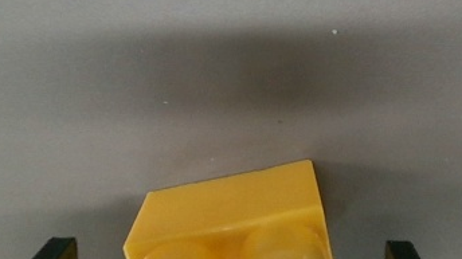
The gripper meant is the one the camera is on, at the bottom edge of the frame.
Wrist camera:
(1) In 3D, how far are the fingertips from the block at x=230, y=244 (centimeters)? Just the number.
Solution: 0.8
